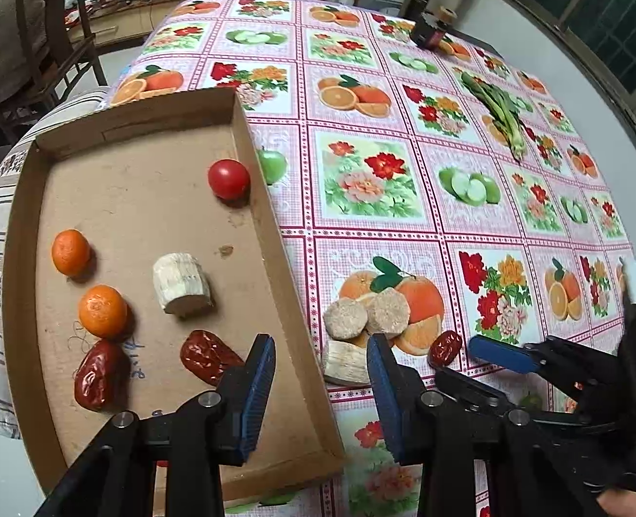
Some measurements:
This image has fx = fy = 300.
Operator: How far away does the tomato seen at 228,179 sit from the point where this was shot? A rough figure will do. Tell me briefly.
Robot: 207 mm, roughly.
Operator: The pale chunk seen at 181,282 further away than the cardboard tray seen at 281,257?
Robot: No
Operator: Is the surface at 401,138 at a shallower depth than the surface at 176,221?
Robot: No
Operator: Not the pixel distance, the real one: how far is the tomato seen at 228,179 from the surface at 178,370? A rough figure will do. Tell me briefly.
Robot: The distance is about 138 mm.
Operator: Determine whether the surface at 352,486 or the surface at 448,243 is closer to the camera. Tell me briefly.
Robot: The surface at 352,486 is in front.
